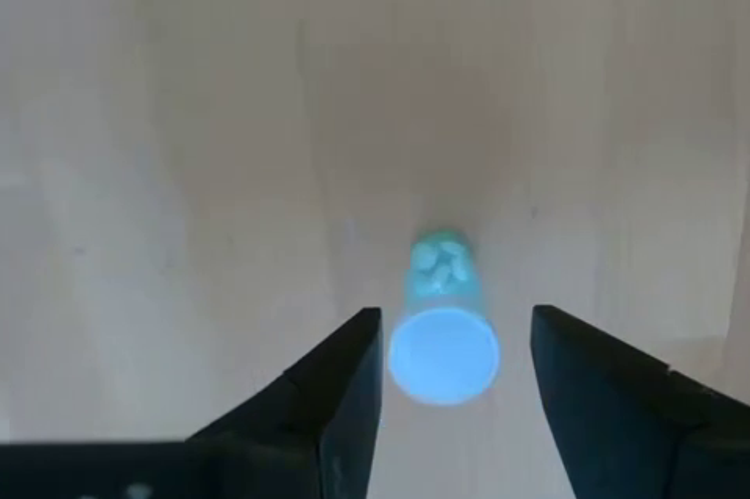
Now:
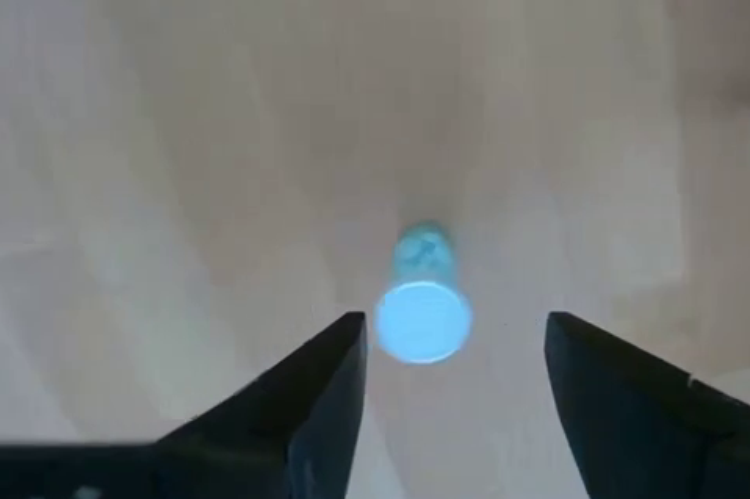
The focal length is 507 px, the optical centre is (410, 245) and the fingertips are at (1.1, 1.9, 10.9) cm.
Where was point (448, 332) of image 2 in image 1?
[471, 372]
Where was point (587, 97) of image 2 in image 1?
[658, 119]
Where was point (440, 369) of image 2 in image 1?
[452, 414]
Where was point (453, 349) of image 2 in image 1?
[472, 394]
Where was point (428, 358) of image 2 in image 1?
[442, 400]
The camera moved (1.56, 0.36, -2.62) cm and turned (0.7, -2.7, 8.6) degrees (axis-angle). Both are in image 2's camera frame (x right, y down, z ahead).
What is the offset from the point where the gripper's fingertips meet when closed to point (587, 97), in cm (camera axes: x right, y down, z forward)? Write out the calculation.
In image 1: (658, 119)
Lens distortion: small
Corrected for the turn = (658, 119) rotated by (-0.7, 2.7, -8.6) degrees = (665, 84)
Shift in x = 665 − 587 = 78 px
Pixels from centre = 665 − 410 = 255 px
Depth = (focal length × move right − pixels from centre × move ahead) / shift = (507 × 1.56 − 255 × (-2.62)) / 78 = (790.92 − (-668.1)) / 78 = 1459.02 / 78 = 18.7 cm
Right of the camera = (x − centre x) × depth / focal length = (587 − 410) × 18.7 / 507 = 6.5 cm
Down from the camera = (y − centre y) × depth / focal length = (97 − 245) × 18.7 / 507 = -5.5 cm
From the fingertips = (right, down, depth) − fingertips = (6.5, -5.5, 18.7) − (1.1, 1.9, 10.9) = (5.4, -7.4, 7.8) cm
Would the fingertips close on that exact spot? no
